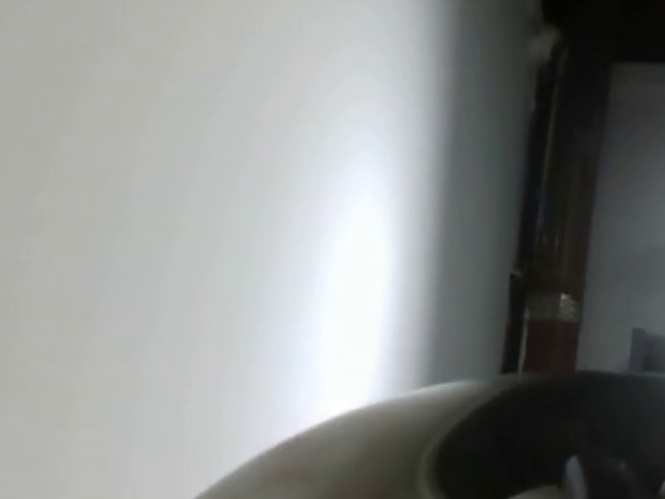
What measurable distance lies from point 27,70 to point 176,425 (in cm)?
34.3

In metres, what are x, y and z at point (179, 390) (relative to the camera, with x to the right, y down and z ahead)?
(-0.128, 0.119, 0.848)

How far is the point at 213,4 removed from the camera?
2.733 feet

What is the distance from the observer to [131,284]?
76.1 centimetres

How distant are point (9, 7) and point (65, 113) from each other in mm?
83

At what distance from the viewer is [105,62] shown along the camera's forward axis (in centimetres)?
69.8

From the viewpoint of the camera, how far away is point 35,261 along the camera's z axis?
2.132 feet

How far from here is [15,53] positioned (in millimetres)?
611

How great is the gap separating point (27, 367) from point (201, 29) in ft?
1.034

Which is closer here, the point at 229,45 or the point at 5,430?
the point at 5,430

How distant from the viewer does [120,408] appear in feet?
2.495

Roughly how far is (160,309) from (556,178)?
73.91 inches

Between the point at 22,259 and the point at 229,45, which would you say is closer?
the point at 22,259

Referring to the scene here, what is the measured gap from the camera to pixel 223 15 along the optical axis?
85.1 centimetres

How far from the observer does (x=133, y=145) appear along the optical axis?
74.4 cm

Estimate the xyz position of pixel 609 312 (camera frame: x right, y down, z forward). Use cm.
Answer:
(70.8, 16.1, 252.3)

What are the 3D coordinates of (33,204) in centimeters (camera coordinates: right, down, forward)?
(-18.6, -2.8, 64.3)

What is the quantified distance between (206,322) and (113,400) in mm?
151

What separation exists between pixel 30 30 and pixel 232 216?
32.1cm

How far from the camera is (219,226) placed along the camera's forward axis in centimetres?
88.9
